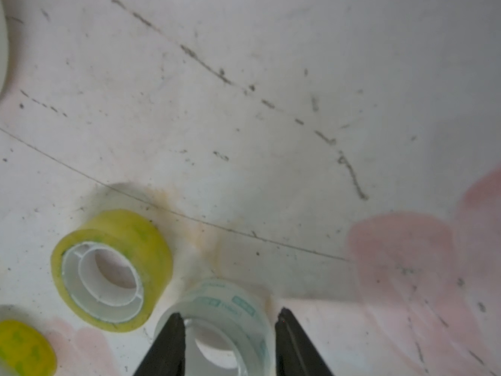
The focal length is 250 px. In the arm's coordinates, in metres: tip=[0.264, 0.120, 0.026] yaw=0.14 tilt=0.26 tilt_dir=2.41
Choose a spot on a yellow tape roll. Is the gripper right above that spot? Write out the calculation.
Yellow tape roll: at (118, 245)
Spot straight below the gripper: (236, 294)
Gap right in the image: about -0.043 m
Gap up in the image: about 0.027 m
Image right, in the arm's axes = (cos(yaw), sin(yaw)) = (cos(0.14), sin(0.14)) = (0.990, 0.140)
Image up, in the arm's axes = (-sin(yaw), cos(yaw)) = (-0.140, 0.990)
Move = gap right * image right + gap up * image up = -0.043 * (0.990, 0.140) + 0.027 * (-0.140, 0.990) = (-0.046, 0.021) m
New position = tip + move = (0.264, 0.120) + (-0.046, 0.021) = (0.218, 0.141) m
Length of the move = sqrt((-0.046)^2 + 0.021^2) = 0.051 m
Lined up (within 0.02 m)? 0.051 >= 0.02, so no
